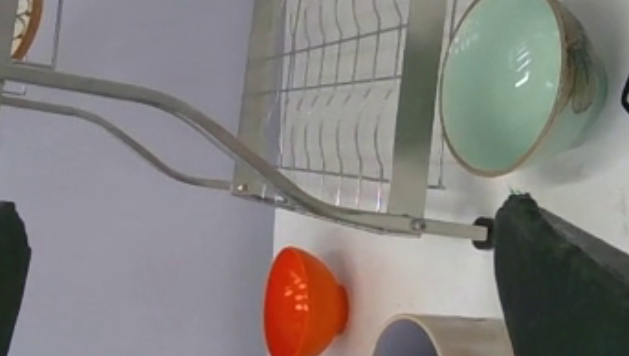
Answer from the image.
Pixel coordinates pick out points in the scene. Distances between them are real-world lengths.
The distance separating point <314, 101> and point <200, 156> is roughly twenty centimetres.
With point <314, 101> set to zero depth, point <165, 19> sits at fourteen centimetres.
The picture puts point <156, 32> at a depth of ninety-eight centimetres.
